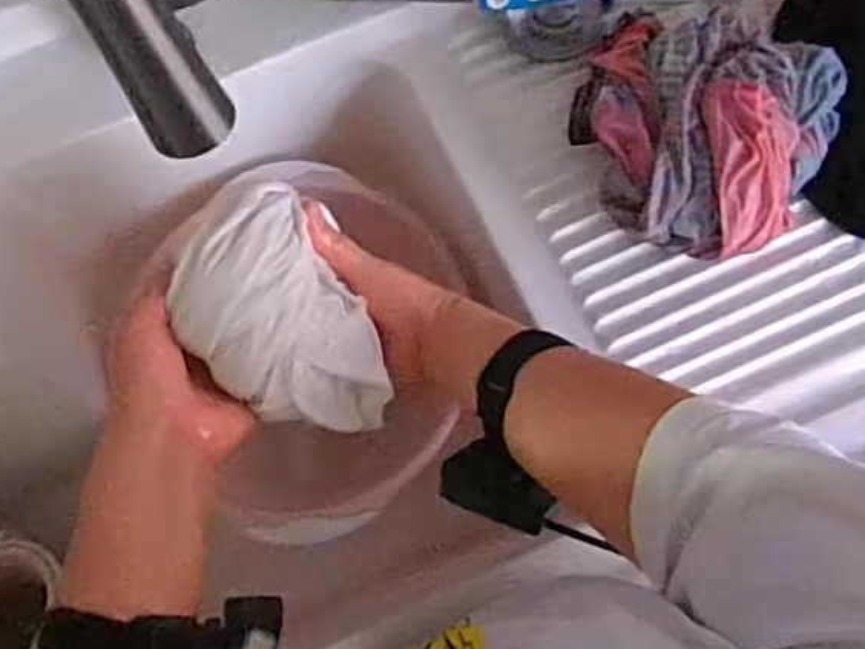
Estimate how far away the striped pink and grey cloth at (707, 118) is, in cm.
56.7
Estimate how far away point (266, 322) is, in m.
0.460
